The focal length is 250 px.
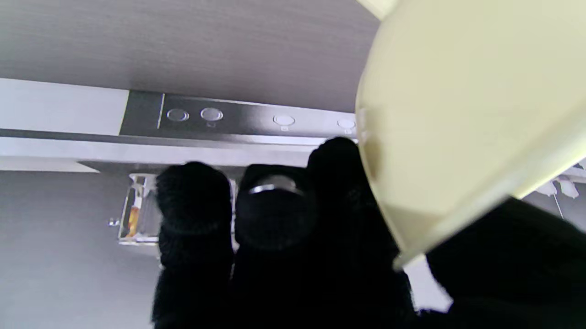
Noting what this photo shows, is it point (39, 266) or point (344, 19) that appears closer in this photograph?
point (344, 19)

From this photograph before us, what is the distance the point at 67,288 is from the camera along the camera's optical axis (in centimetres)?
24.5

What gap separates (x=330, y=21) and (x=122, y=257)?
30.9 centimetres

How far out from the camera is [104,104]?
11.82 inches

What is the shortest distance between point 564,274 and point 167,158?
327 millimetres

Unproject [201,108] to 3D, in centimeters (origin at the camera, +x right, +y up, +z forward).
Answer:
(-13.0, 7.2, 33.3)

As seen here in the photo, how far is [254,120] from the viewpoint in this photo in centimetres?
35.4

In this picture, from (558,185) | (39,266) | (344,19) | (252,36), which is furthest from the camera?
(558,185)

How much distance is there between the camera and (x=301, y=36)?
0.21m

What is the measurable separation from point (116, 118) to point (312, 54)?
9.70 inches

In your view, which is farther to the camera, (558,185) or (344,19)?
(558,185)

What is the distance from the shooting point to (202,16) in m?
0.19

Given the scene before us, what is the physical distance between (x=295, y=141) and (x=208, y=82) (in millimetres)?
137

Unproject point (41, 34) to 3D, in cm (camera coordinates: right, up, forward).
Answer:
(-21.7, 10.8, 20.5)

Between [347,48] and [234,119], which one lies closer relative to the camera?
[347,48]

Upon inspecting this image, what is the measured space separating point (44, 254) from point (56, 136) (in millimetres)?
126

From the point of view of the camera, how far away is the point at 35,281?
0.24 m

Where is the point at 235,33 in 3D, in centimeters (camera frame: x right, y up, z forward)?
(-5.3, 10.7, 20.7)

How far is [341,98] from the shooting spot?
34.0 cm

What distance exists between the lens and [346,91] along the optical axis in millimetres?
320

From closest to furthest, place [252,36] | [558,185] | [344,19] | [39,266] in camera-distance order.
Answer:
[344,19] < [252,36] < [39,266] < [558,185]

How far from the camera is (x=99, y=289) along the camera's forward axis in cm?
25.1

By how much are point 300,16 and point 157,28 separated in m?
0.12
